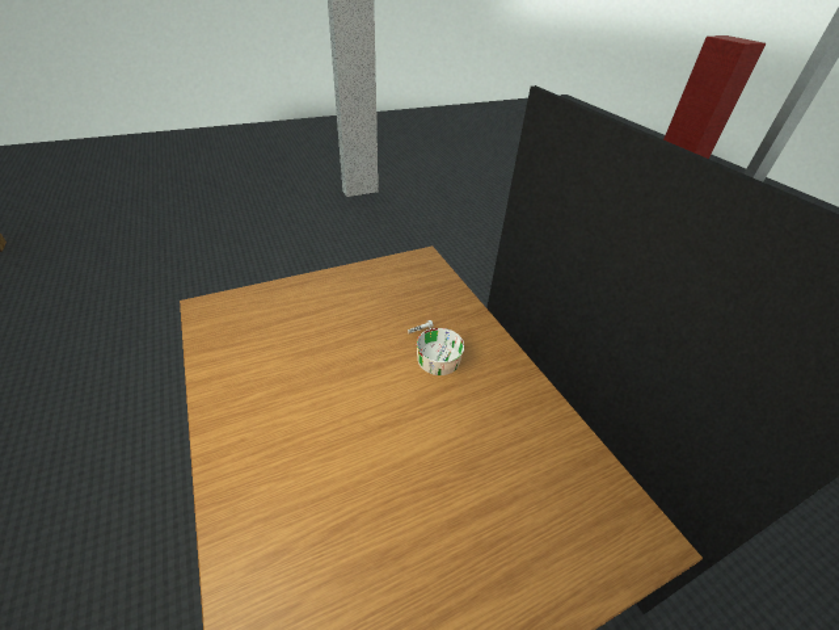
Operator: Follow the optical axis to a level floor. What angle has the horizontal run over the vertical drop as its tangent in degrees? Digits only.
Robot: 48
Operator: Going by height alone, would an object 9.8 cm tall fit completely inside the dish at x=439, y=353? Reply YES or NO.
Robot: NO
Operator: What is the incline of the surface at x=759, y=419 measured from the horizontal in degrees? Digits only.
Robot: 90
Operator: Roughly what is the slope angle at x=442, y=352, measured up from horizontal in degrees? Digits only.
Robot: 1
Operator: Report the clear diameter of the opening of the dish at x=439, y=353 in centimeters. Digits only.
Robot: 11.4
